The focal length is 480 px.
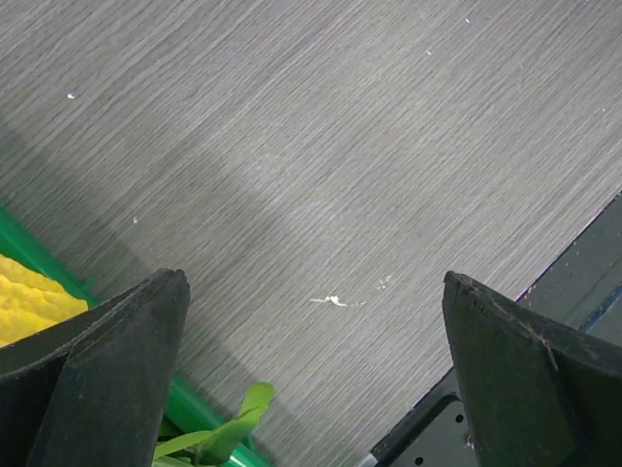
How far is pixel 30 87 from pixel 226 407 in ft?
0.69

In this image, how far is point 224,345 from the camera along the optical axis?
290mm

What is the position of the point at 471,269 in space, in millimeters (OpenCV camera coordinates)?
(111, 25, 323)

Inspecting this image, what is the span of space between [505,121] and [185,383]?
0.866 ft

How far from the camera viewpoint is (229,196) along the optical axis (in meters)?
0.28

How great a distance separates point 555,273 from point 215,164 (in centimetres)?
25.2

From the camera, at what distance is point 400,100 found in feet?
0.96

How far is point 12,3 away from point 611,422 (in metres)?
0.30

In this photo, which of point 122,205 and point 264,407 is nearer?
point 264,407

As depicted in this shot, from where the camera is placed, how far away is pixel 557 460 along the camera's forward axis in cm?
7.8

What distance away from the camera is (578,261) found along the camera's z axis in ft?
1.13

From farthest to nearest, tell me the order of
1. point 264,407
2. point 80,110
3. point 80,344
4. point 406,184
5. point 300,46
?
1. point 406,184
2. point 300,46
3. point 80,110
4. point 264,407
5. point 80,344

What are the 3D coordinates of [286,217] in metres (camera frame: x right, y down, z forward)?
(-0.015, -0.010, 0.287)

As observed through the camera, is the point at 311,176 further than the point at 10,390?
Yes

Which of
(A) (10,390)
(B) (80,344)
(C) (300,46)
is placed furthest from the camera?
(C) (300,46)

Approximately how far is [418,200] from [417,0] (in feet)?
0.41

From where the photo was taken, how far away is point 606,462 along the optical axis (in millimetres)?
66

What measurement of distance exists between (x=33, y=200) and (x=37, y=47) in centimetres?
7.9

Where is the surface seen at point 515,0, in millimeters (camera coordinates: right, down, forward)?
(135, -154, 303)

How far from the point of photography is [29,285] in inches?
7.15

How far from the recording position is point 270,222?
0.29 meters

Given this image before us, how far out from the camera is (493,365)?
106 mm
